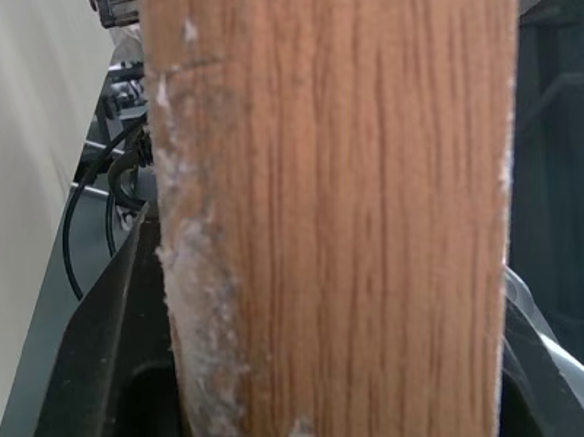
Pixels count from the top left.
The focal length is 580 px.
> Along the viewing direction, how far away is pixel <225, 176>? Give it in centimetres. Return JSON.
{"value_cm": 4.9}
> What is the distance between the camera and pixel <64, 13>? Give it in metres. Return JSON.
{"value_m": 0.398}
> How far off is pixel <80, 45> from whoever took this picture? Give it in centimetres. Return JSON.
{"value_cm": 42.2}
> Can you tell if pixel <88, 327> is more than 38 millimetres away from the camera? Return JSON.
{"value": true}
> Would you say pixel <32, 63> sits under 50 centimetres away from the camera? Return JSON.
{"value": true}
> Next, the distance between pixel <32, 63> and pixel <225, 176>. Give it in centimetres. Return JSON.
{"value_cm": 32.5}
